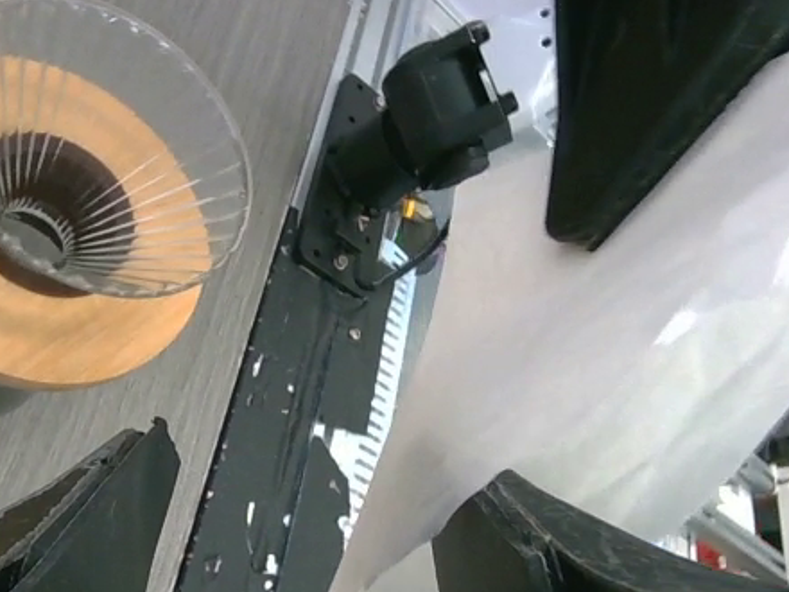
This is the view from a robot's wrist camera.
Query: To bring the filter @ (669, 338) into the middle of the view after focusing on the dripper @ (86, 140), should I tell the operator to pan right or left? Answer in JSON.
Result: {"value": "right"}
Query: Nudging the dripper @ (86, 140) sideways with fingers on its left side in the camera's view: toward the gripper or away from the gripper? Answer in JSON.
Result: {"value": "toward the gripper"}
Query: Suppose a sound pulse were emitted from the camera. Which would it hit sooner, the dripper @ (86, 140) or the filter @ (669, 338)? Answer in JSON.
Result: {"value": "the filter"}
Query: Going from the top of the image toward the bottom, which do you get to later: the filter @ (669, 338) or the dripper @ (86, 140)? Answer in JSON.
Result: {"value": "the filter"}
